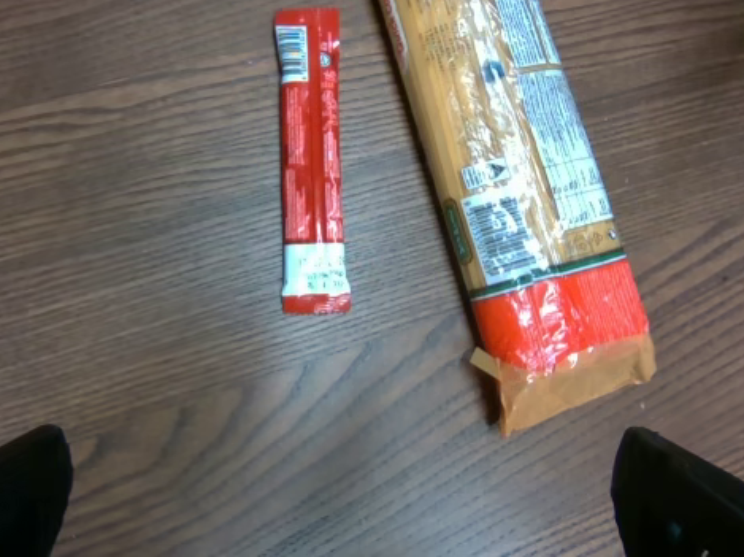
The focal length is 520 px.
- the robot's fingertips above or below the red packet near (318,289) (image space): below
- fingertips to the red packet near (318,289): 16 cm
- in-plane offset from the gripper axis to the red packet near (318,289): left 1 cm, then down 5 cm
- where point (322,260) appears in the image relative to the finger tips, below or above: above
